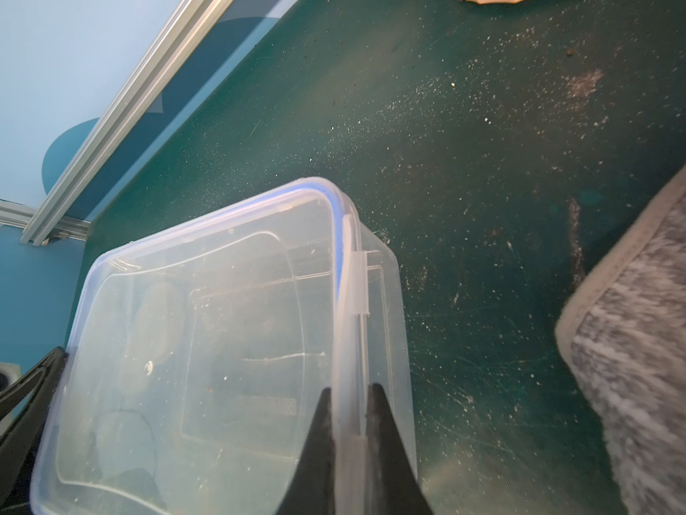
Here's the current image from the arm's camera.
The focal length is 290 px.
> depth check: the surface at (x=633, y=278) beyond the surface at (x=526, y=423)? (Y/N)
N
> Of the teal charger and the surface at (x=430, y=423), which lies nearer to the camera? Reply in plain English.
I'd need a view that shows the teal charger, and this one doesn't.
> Which one is deeper in the image, the grey cloth or the surface at (x=330, y=477)? Reply in plain English.
Probably the grey cloth.
